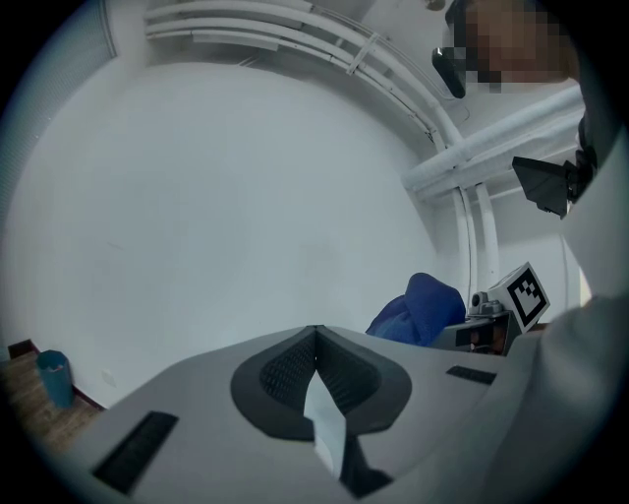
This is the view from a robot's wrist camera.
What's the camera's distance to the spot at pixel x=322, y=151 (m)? It's 0.746 metres away.
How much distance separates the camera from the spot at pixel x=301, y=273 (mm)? It's 619 millimetres away.
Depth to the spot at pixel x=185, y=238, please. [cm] I'd estimate 45.7 centimetres.
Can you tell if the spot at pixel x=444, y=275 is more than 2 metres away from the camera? nope
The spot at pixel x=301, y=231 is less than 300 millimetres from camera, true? nope
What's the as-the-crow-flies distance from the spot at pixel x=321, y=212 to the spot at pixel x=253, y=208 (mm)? 312 millimetres or so.
